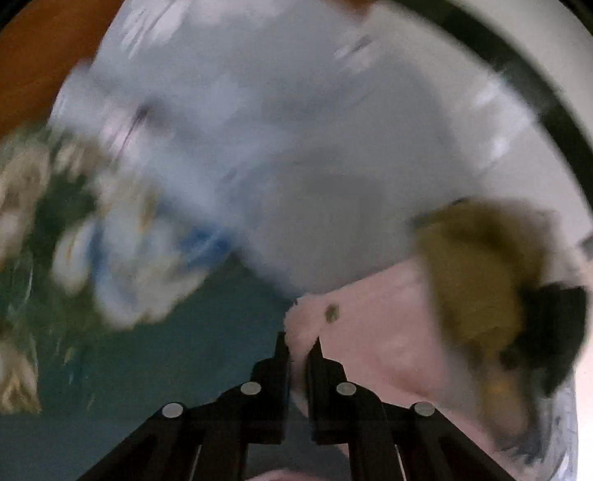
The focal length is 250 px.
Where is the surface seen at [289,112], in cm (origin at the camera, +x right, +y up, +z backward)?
(-0.7, 12.6, -22.6)

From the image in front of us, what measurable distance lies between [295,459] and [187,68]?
15.30 inches

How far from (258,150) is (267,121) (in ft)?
0.101

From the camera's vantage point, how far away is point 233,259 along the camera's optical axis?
228mm

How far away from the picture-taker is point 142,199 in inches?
8.76

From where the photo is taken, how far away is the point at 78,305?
0.462 feet

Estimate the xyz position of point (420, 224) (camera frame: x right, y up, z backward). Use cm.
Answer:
(13.7, 2.1, -25.7)

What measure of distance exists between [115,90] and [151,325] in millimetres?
288

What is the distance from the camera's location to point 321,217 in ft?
0.701

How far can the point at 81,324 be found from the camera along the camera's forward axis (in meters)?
0.135

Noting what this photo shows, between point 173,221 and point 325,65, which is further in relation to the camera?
point 325,65

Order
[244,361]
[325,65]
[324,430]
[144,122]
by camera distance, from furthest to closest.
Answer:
[325,65], [144,122], [244,361], [324,430]

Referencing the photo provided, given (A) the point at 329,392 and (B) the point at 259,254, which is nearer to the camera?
(A) the point at 329,392

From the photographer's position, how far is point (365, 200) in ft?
0.750

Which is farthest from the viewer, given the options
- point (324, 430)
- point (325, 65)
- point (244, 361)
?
point (325, 65)

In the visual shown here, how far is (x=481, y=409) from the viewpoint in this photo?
0.667ft

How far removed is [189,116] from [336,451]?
1.134 ft

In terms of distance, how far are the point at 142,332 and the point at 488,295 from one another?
34.6 cm

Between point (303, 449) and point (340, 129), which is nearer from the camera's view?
point (303, 449)

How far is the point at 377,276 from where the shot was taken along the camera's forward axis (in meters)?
0.216

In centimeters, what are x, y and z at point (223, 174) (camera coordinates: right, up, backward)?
(-6.8, 6.4, -22.9)

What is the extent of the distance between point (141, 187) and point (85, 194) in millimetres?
65

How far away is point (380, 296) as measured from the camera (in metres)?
0.209
